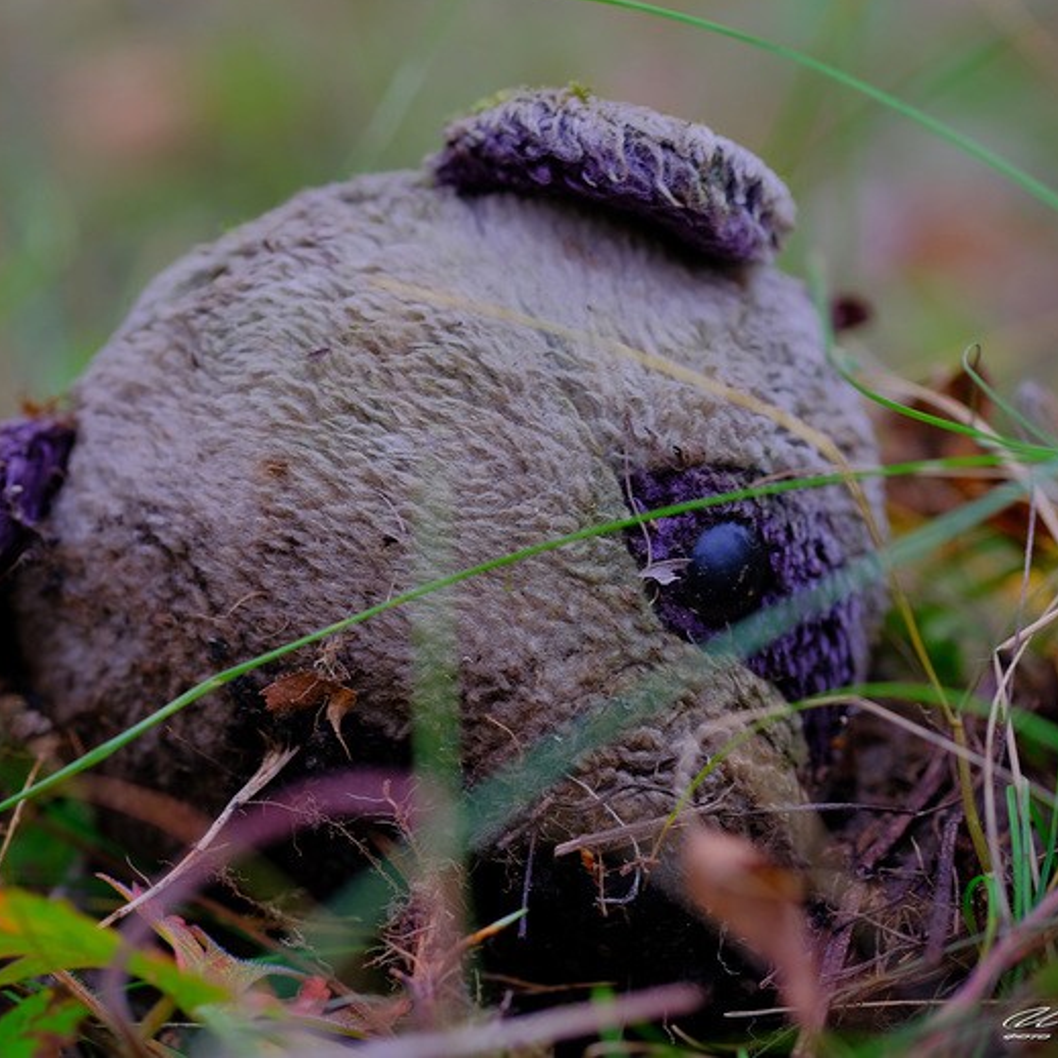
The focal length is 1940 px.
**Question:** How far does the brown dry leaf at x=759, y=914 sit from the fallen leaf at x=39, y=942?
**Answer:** Looks like 3.3 inches.

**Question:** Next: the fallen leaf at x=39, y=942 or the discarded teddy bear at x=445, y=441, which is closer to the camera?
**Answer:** Pretty sure it's the fallen leaf.

